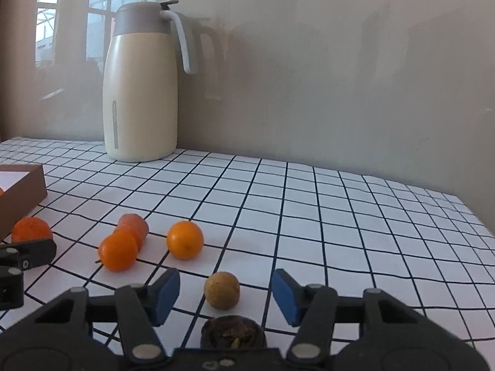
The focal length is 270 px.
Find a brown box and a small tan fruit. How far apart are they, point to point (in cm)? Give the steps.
Brown box: at (23, 183), depth ≈ 25.7 cm
Small tan fruit: at (222, 286), depth ≈ 18.0 cm
Offset in the image plane ≈ 25.8 cm
Depth offset = 25.7 − 18.0 = 7.7 cm
Distance = √(offset in the image plane² + depth offset²) = √(25.8² + 7.7²) = 26.9 cm
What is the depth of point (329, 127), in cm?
44.8
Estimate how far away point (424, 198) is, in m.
0.39
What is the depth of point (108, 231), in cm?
26.3
